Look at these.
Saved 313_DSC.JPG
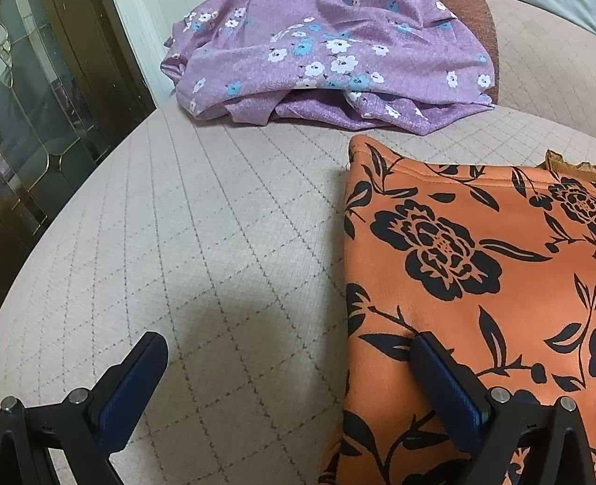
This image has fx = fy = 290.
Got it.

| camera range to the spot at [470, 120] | 0.300 m |
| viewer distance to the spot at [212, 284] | 0.188 m |
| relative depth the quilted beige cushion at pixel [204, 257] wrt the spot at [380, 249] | 0.062 m |
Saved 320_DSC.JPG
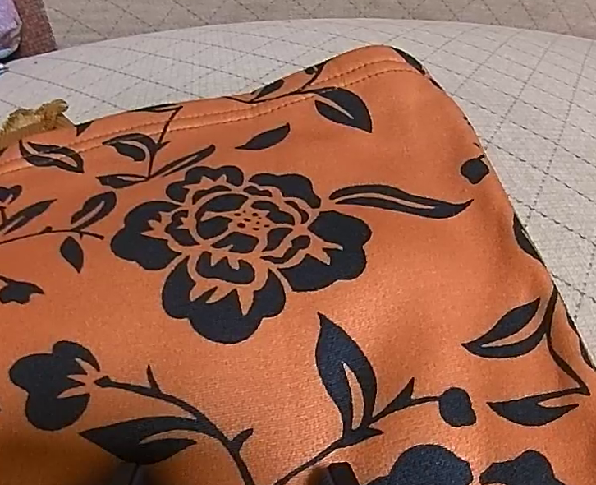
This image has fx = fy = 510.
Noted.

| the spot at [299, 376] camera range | 0.126 m |
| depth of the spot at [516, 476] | 0.108 m |
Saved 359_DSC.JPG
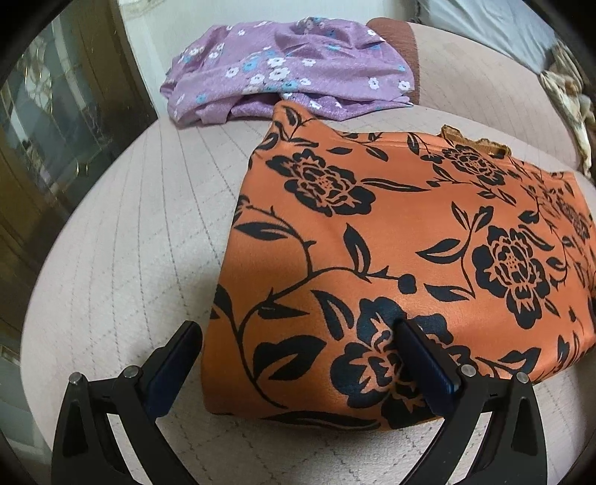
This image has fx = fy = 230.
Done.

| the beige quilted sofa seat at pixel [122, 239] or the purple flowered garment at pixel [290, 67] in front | the beige quilted sofa seat |
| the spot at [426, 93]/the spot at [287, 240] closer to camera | the spot at [287, 240] |
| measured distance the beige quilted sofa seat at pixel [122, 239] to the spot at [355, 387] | 0.246 m |
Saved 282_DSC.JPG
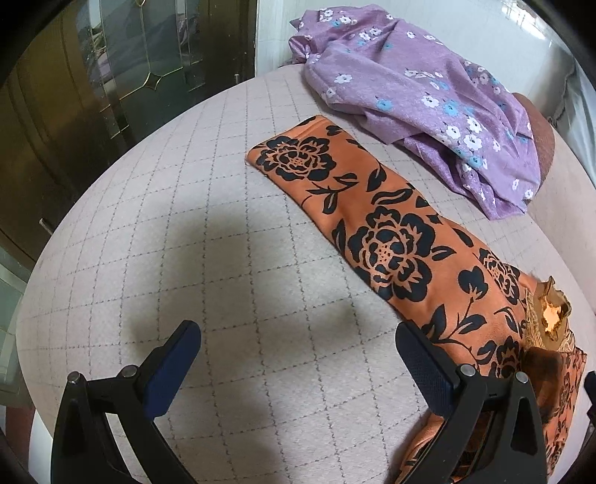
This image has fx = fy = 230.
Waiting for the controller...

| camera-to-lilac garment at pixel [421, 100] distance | 0.202 m |
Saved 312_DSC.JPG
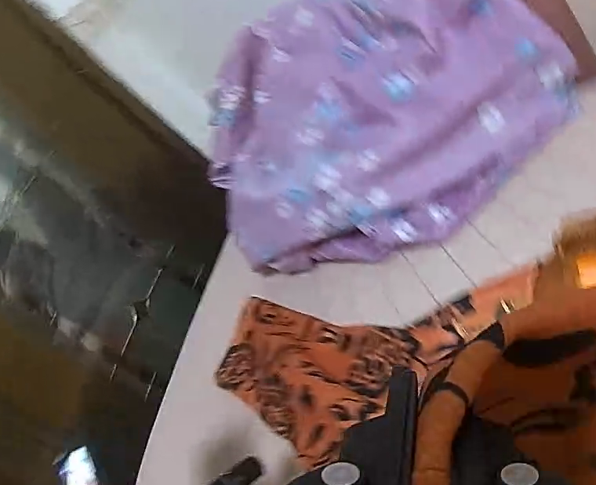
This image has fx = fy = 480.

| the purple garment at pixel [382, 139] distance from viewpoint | 0.450 m |
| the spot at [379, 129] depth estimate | 0.465 m |
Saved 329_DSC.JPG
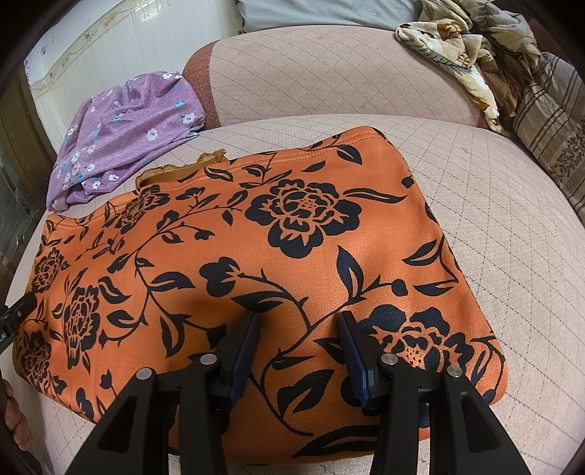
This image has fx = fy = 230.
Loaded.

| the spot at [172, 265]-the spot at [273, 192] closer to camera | the spot at [172, 265] |
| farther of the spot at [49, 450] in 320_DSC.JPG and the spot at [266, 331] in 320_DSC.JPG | the spot at [266, 331] in 320_DSC.JPG |
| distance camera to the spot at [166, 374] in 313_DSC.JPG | 0.145 m |
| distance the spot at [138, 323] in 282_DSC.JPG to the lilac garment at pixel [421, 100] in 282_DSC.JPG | 0.364 m |
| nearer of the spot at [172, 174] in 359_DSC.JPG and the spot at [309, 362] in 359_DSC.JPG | the spot at [309, 362] in 359_DSC.JPG |
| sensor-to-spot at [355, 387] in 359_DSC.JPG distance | 0.078 m |
